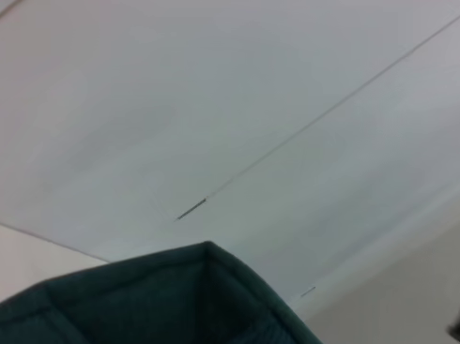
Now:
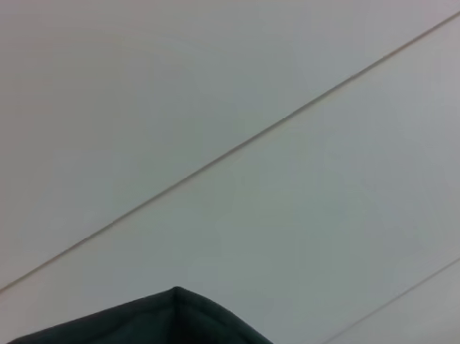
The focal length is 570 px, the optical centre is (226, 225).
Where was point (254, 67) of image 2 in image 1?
out of view
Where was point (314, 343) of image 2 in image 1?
[286, 135]
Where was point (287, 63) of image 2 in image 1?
out of view
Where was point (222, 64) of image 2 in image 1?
out of view
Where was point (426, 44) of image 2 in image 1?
out of view
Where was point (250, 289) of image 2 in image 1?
[205, 80]
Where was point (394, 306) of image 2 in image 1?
[374, 86]
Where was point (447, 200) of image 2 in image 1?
out of view
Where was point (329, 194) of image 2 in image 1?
out of view
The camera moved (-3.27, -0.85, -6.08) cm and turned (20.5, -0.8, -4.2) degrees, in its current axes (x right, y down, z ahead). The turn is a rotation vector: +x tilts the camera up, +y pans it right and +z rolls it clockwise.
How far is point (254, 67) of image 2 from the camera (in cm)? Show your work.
Same point in image 1: out of view, so can't triangulate
Depth by eye ≈ 40.9 cm
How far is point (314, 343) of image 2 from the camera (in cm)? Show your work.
Same point in image 1: (286, 135)
Lens distortion: small
Without the rotation = (286, 135) rotated by (-20.5, 0.8, 4.2) degrees = (294, 346)
Disparity in x = 294 − 314 = -20 px
Pixels from centre = 294 − 226 = 68 px
Depth = (focal length × move right − pixels from centre × move ahead) ÷ disparity = (570 × (-3.27) − 68 × (-6.08)) ÷ (-20) = (-1863.9 − (-413.44)) ÷ (-20) = -1450.46 ÷ (-20) = 72.5 cm
